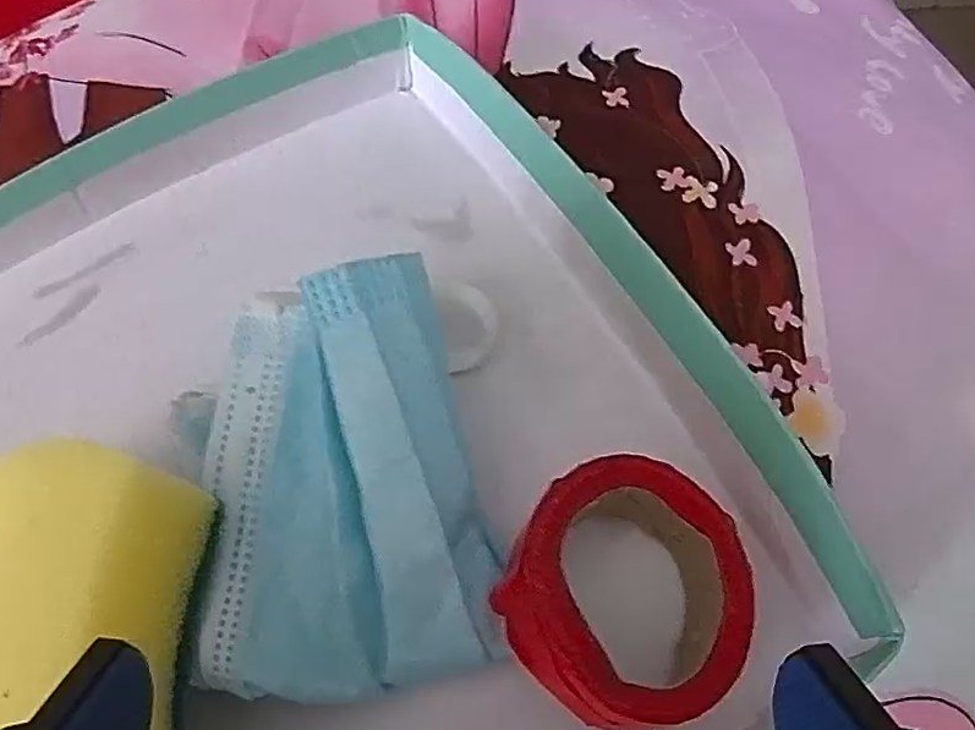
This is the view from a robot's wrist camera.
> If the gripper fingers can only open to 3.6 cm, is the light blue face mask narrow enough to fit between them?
no
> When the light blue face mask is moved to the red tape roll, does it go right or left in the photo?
right
